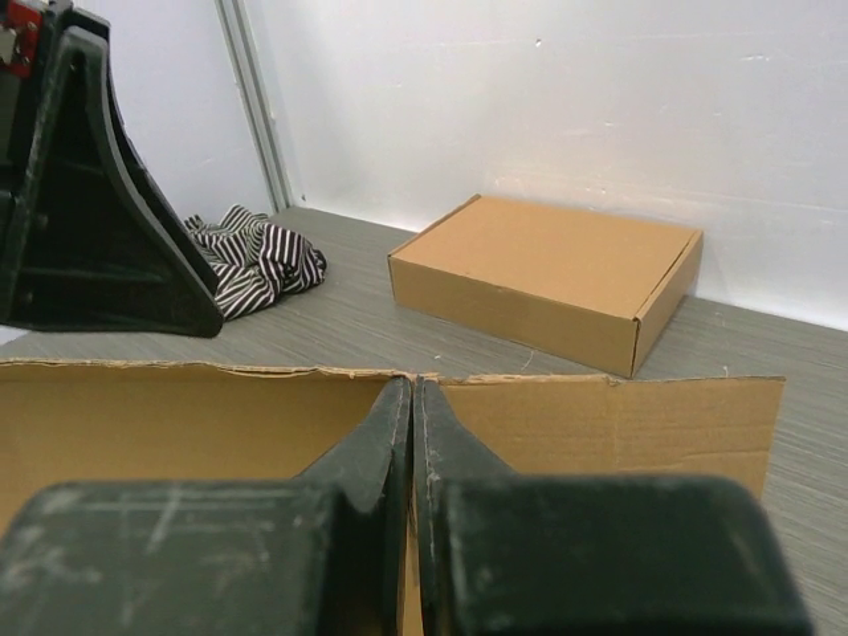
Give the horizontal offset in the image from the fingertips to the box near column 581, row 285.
Approximately 145 millimetres to the right.
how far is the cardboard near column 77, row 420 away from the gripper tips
147 millimetres from the fingertips.
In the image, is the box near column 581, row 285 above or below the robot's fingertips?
In the image, the box near column 581, row 285 is above the robot's fingertips.
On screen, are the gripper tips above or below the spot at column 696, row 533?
The gripper tips appear above the spot at column 696, row 533 in the 2D image.
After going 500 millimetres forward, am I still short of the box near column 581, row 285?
No.
